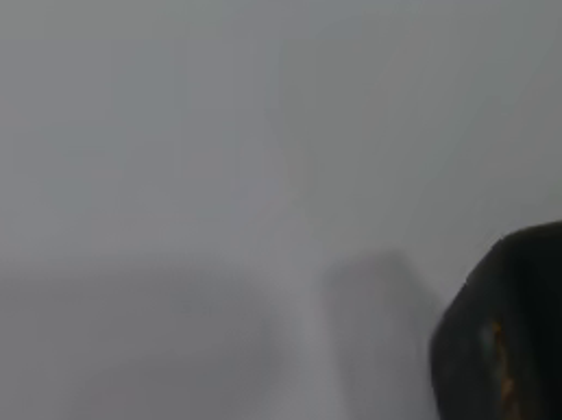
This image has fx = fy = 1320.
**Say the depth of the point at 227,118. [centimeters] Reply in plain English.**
From the lens, the point at 227,118 is about 44.7cm away.

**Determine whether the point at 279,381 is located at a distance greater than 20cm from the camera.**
Yes

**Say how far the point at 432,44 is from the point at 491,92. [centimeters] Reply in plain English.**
The direct distance between the point at 432,44 and the point at 491,92 works out to 2.7cm.

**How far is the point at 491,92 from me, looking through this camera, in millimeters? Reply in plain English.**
The depth of the point at 491,92 is 451mm.

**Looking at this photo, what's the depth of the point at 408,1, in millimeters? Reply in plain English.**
The z-distance from the camera to the point at 408,1 is 461mm.

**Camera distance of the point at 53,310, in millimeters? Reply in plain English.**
In camera coordinates, the point at 53,310 has a depth of 427mm.

